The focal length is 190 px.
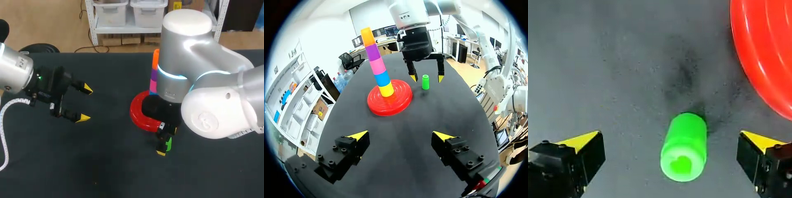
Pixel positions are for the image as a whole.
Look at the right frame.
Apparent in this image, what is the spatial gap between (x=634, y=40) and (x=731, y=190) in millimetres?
146

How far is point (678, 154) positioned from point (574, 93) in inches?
4.49

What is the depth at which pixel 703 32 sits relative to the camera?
4.78 inches

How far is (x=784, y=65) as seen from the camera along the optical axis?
0.303 ft

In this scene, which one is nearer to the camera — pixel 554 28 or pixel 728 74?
pixel 728 74

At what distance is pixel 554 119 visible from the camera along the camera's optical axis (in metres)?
0.17

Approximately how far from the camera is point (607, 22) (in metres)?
0.14

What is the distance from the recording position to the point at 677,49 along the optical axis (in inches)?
5.03

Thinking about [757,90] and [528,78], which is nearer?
[757,90]

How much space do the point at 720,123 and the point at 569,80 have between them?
13.1 cm

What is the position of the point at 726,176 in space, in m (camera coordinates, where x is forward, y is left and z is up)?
(0.137, -0.052, -0.065)

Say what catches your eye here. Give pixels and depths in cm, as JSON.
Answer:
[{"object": "green cylinder", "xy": [683, 145], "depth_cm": 8.6}]

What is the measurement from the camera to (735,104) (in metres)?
0.12

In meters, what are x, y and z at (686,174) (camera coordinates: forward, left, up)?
(0.086, -0.012, -0.038)

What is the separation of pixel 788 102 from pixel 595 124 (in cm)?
14.8

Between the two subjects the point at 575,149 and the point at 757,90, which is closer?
the point at 575,149

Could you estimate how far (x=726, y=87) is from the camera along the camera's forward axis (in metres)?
0.12

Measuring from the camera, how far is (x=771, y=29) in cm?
9.1
